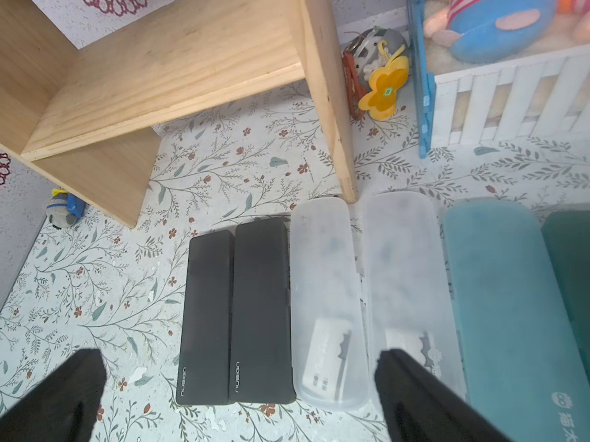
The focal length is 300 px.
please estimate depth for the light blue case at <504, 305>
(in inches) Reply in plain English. The z-distance from the camera to the light blue case at <504, 305> is 12 inches.
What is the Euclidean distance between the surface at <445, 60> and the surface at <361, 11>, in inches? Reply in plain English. A straight line from the surface at <445, 60> to the surface at <361, 11> would be 9 inches long.
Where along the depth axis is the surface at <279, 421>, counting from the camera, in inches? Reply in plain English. The surface at <279, 421> is at a depth of 13 inches.
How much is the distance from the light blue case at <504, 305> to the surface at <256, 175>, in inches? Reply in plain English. The straight-line distance between the light blue case at <504, 305> and the surface at <256, 175> is 13 inches.
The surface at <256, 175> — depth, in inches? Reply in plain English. The camera is separated from the surface at <256, 175> by 19 inches.
